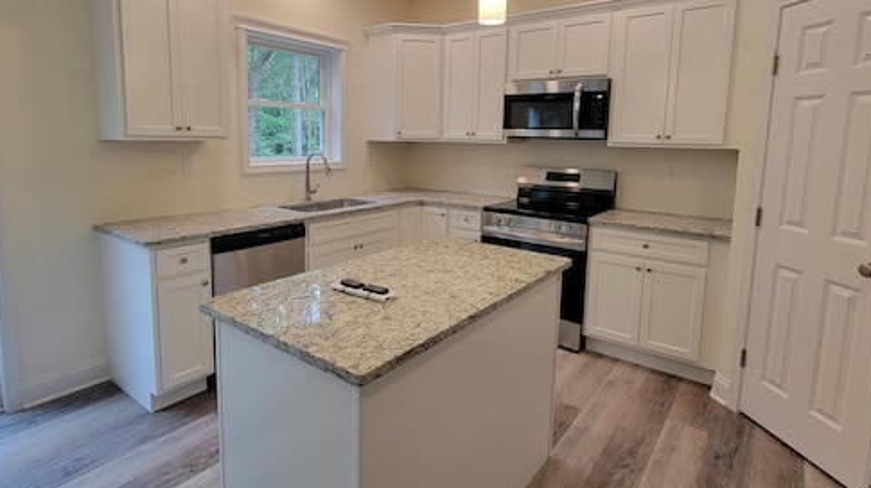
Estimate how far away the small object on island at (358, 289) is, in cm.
159.8
